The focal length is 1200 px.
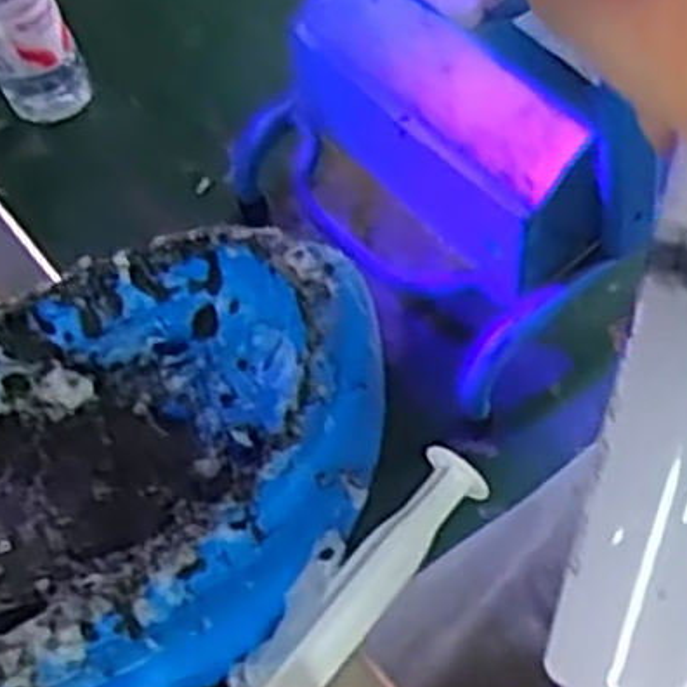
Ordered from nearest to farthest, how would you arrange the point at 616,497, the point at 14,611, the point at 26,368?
the point at 616,497 < the point at 14,611 < the point at 26,368

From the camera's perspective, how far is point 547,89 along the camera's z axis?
1.000 m

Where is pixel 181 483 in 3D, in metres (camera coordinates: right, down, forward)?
(-0.032, 0.028, 0.248)

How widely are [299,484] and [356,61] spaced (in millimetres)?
943

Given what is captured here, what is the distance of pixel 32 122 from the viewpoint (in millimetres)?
1463

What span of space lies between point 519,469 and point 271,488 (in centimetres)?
90.9

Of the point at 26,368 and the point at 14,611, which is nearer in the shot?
the point at 14,611

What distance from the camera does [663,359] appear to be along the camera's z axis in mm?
129

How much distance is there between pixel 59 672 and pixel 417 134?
0.911 metres

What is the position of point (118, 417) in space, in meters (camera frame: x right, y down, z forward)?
(-0.045, 0.016, 0.258)

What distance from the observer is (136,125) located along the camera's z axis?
145.9cm

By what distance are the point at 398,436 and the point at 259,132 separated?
1.253 feet

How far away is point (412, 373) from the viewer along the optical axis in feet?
3.820

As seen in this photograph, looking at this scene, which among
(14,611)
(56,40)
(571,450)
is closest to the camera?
(14,611)

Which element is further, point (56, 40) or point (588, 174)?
point (56, 40)

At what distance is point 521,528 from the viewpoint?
42.4cm

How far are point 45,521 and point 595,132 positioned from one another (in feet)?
2.689

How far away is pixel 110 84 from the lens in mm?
1476

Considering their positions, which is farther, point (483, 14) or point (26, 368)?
point (483, 14)

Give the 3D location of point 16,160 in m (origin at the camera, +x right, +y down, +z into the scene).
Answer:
(-0.365, -0.207, 1.463)

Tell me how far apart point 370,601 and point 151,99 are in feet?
4.239

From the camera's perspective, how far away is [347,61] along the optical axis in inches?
44.77

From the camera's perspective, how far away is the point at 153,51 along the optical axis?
1507mm
